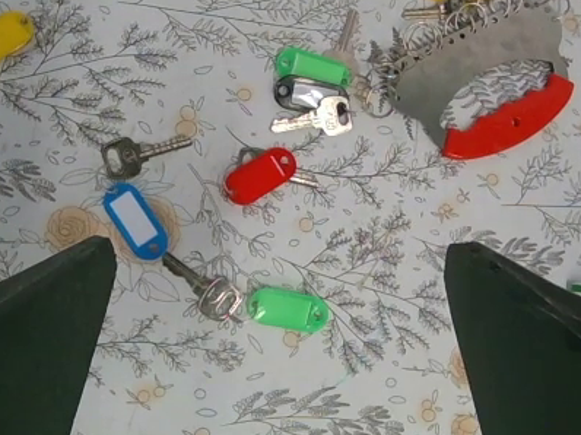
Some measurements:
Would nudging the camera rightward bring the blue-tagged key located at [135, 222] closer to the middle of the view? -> No
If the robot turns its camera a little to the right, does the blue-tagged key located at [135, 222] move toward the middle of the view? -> No
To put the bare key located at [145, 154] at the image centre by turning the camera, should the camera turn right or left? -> Left
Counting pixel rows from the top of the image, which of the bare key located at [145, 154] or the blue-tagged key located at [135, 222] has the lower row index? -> The bare key
